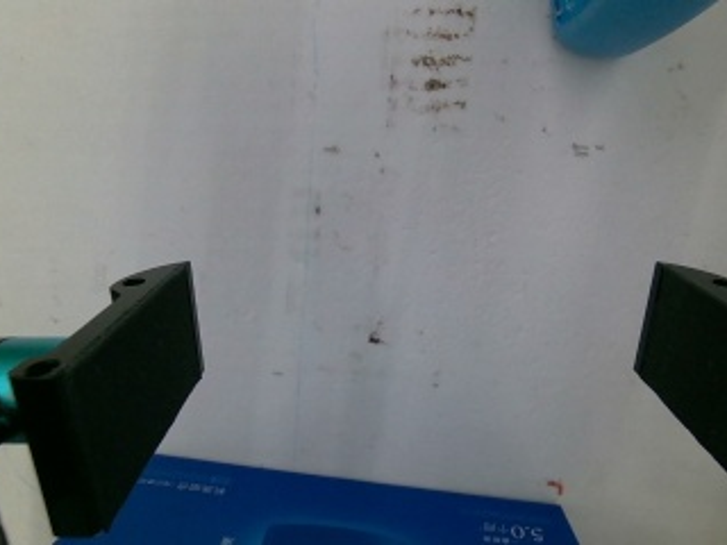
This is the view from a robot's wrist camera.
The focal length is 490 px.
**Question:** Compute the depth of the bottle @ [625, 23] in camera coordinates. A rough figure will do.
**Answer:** 0.18 m

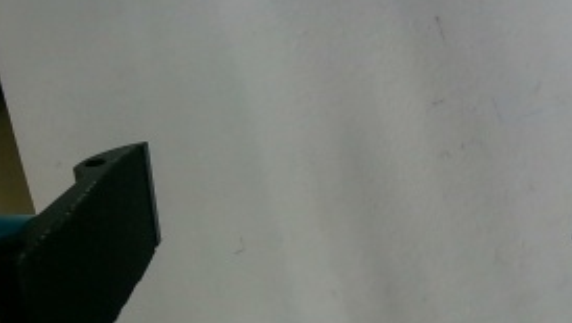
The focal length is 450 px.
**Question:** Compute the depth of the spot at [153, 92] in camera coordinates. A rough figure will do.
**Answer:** 0.25 m

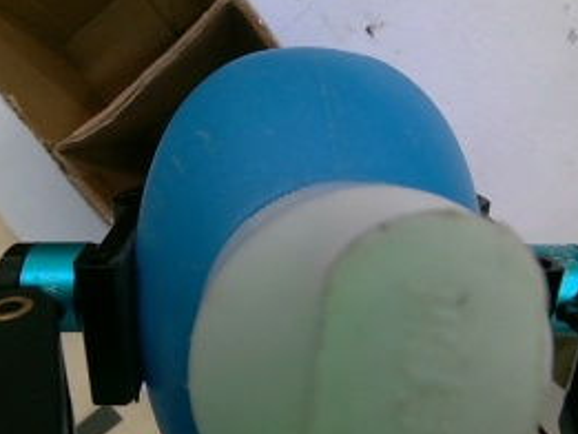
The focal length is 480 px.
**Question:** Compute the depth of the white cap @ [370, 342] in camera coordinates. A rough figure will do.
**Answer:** 0.05 m

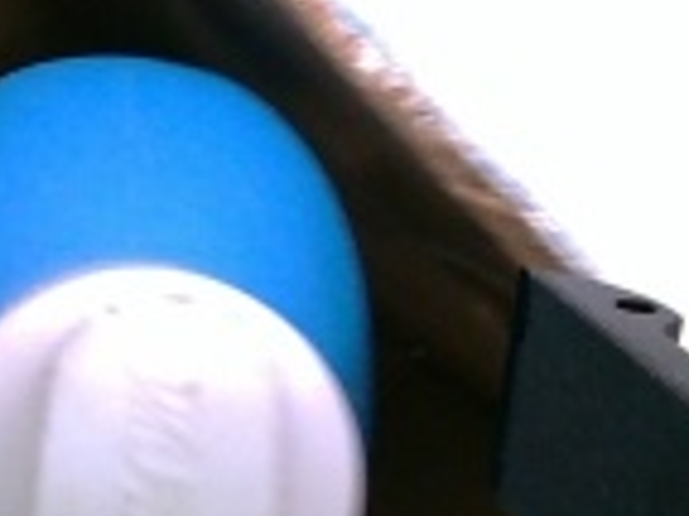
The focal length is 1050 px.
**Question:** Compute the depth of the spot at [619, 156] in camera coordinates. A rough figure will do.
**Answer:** 0.29 m

